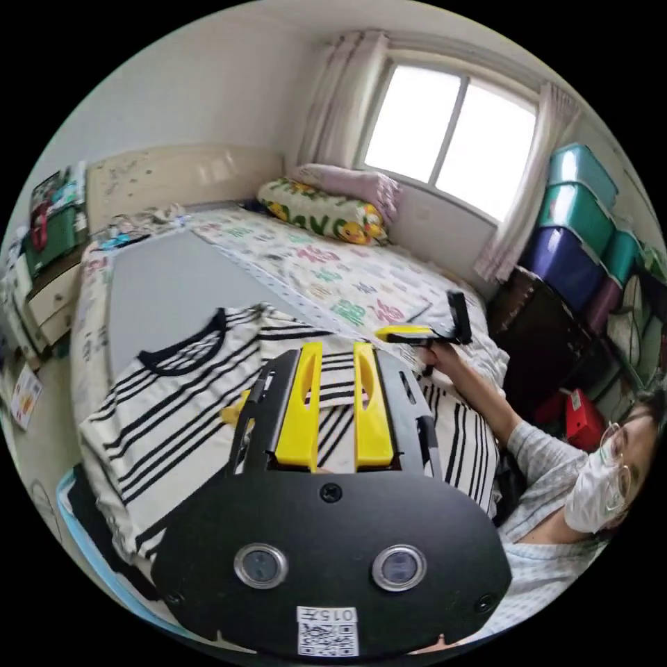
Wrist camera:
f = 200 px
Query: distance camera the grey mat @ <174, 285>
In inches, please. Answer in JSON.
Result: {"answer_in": 25.1}
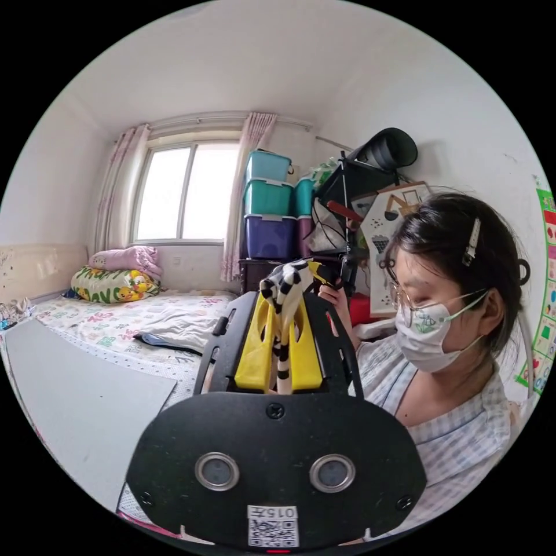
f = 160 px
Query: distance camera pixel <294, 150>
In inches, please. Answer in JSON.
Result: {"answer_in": 99.4}
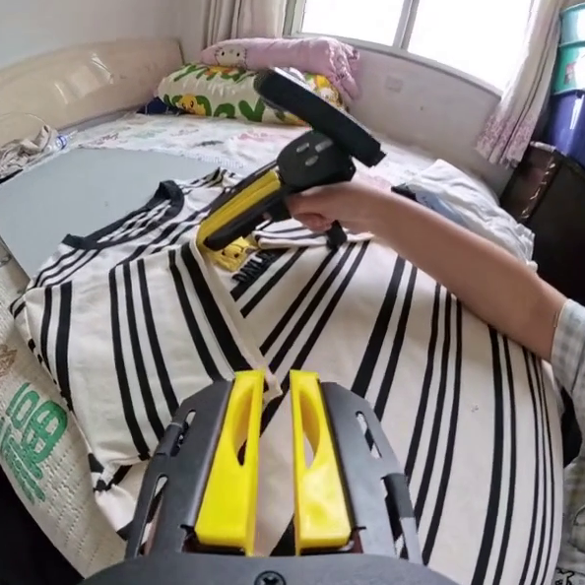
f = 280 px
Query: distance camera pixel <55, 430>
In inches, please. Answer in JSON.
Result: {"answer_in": 9.0}
